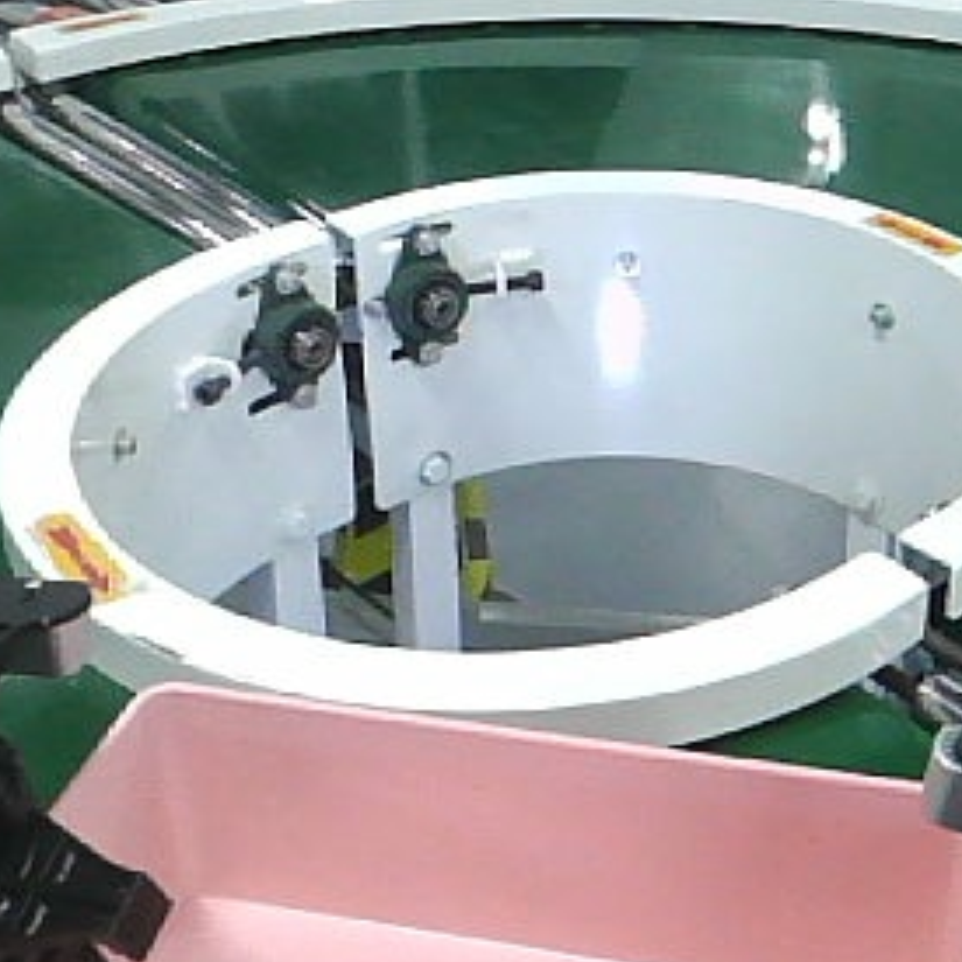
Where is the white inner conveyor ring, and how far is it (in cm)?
(540, 453), 135.0 cm
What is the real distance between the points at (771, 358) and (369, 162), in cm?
37.9
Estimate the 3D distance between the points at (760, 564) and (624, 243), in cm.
106.4
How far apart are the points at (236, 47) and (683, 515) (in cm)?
96.4
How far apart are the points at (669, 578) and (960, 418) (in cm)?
108.4
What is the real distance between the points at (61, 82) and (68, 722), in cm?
95.7
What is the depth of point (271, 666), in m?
0.769
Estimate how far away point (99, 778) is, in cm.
62.1
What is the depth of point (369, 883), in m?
0.676
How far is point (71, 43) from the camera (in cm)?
160.8
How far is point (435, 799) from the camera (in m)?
0.650
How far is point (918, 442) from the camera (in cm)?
120.9
